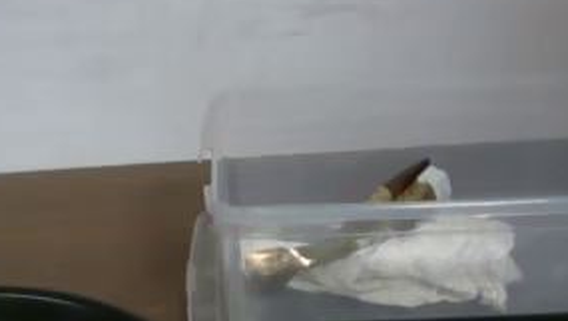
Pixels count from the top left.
the spot at pixel <50, 8> or the spot at pixel <268, 316> in front ... the spot at pixel <268, 316>
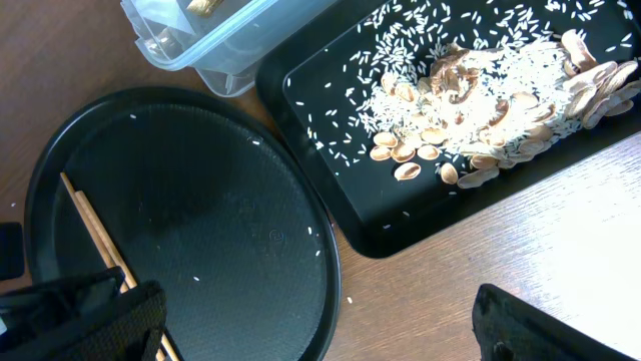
the spot at pixel <539, 266> or the spot at pixel <78, 181> in front ... the spot at pixel <539, 266>
